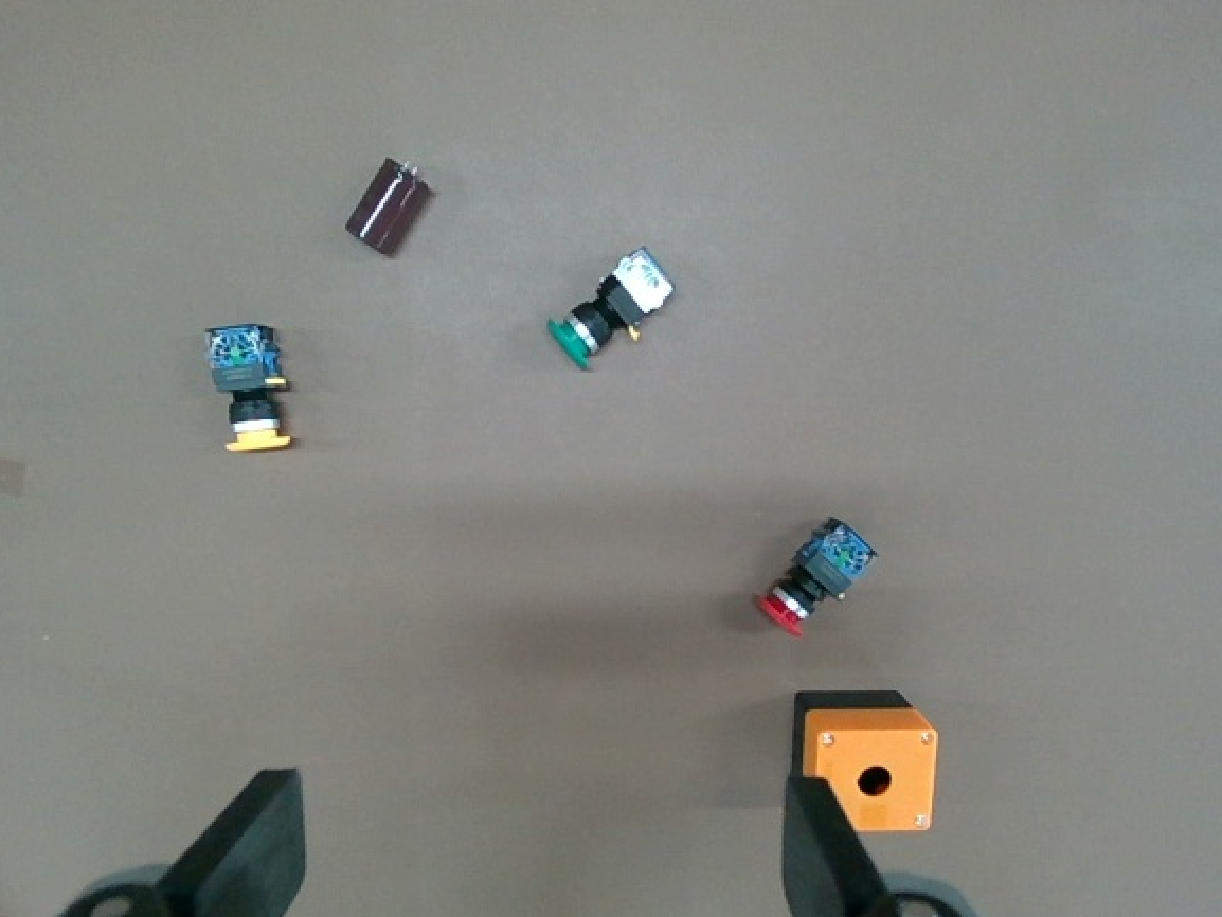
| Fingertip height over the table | 39.5 cm |
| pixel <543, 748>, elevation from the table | 0.0 cm |
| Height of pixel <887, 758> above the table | 5.9 cm |
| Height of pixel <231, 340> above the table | 2.6 cm |
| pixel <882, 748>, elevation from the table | 5.9 cm |
